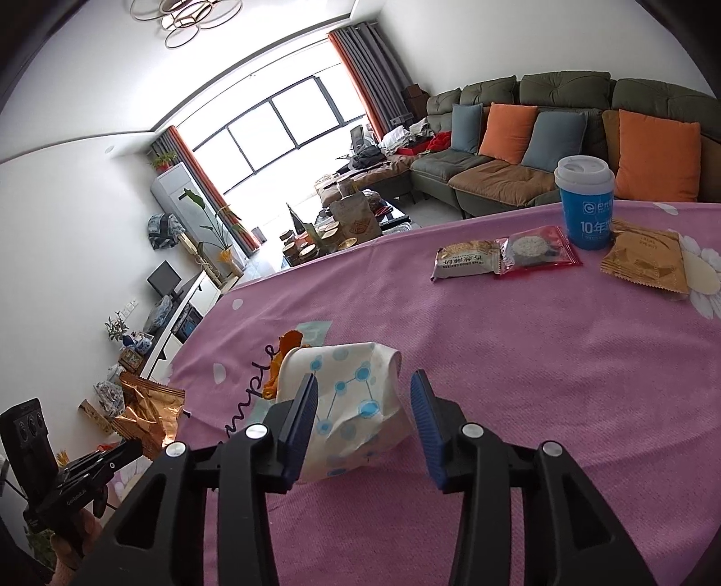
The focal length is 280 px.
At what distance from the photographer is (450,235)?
282 millimetres

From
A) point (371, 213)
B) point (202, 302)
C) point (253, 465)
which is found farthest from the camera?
point (202, 302)

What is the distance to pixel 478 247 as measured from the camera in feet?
0.778

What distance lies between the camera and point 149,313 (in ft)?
6.707

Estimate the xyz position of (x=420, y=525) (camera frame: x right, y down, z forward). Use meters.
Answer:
(0.029, 0.109, 0.108)

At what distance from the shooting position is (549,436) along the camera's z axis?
0.363ft

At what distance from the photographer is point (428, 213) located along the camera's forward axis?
204.5 cm

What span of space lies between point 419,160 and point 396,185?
13.79 inches

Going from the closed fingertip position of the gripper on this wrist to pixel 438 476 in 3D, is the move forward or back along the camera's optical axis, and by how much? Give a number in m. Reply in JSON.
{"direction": "back", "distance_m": 0.061}

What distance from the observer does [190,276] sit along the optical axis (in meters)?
2.846

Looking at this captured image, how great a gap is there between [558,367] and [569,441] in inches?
1.91

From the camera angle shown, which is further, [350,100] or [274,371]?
[350,100]

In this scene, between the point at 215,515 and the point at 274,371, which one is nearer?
the point at 215,515

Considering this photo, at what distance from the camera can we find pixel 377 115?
289.0 cm

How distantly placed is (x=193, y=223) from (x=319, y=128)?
279.0 cm

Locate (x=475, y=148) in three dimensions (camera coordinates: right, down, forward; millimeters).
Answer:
(792, -1159, 1595)

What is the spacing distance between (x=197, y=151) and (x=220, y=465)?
5.393 meters

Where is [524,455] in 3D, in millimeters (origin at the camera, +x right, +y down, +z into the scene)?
(50, 44, 66)

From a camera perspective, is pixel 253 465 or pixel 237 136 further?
pixel 237 136

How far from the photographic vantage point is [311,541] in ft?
0.394

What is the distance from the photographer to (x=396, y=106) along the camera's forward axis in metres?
2.815

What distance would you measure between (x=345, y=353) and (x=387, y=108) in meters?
3.758

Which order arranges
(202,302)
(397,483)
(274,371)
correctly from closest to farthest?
(397,483)
(274,371)
(202,302)

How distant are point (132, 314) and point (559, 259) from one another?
2.739 m

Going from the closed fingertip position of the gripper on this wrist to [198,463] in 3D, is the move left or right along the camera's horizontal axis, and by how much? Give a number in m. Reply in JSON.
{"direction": "left", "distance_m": 0.050}

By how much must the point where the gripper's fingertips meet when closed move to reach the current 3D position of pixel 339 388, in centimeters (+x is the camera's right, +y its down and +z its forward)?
(-1.4, 0.4, 1.5)

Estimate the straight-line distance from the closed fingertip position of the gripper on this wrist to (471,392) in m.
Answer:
0.071
